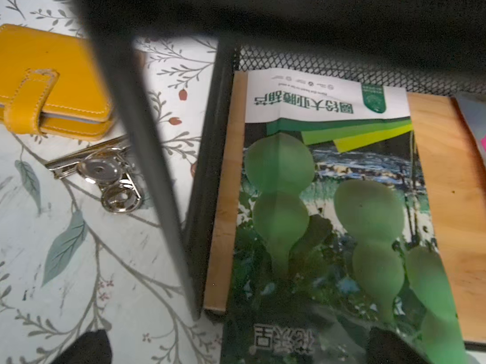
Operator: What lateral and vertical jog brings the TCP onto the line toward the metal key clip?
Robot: left 8.4 centimeters and up 1.0 centimeters
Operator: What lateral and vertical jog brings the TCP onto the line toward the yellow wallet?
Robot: left 13.2 centimeters and up 5.1 centimeters
